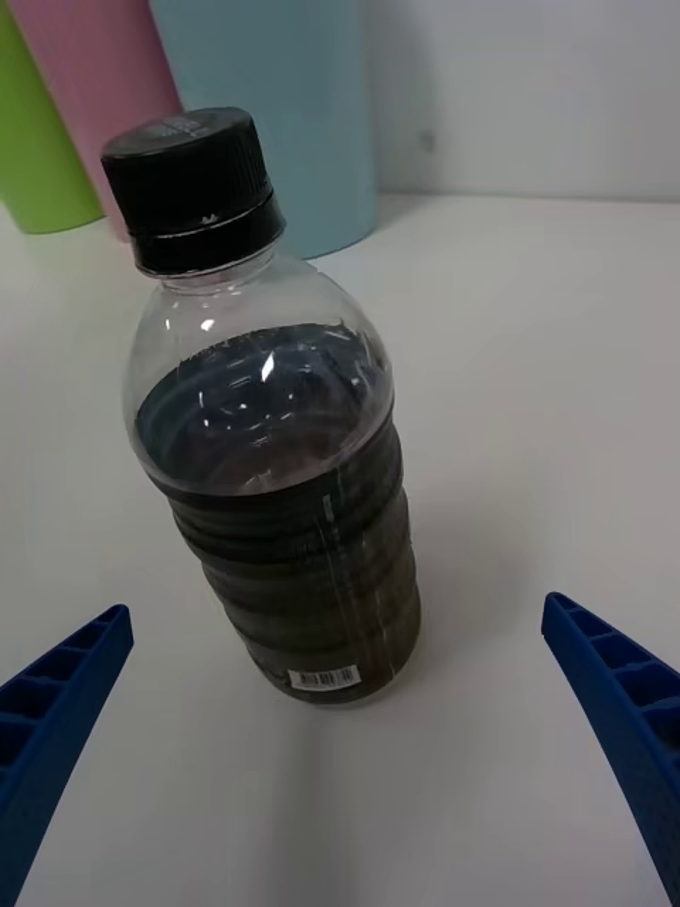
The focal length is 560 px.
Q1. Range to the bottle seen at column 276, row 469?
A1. 12 centimeters

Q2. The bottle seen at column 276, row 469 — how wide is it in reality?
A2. 6 centimeters

